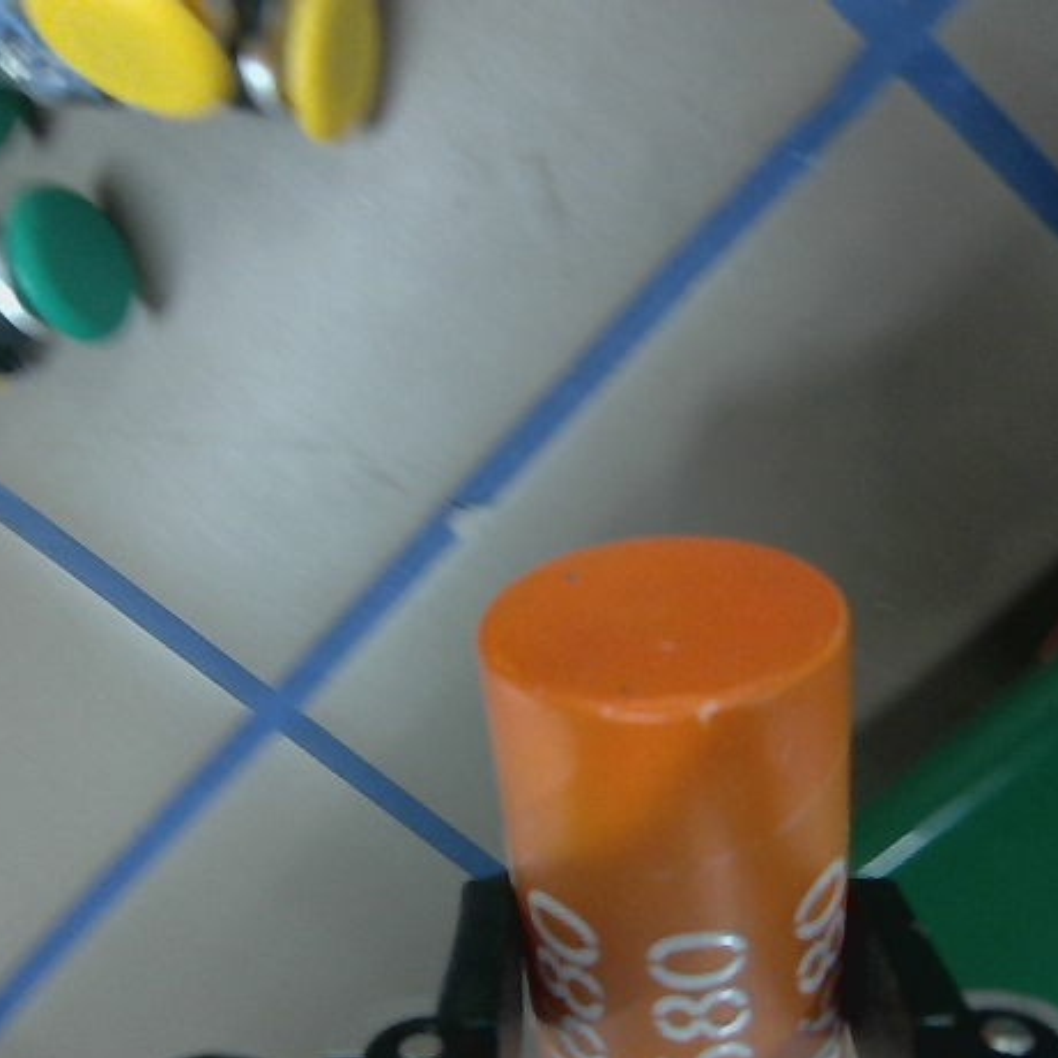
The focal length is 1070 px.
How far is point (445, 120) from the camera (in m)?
0.253
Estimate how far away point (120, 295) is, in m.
0.257
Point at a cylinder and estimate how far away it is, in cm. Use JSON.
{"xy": [668, 672], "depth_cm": 11.5}
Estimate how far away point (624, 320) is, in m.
0.267
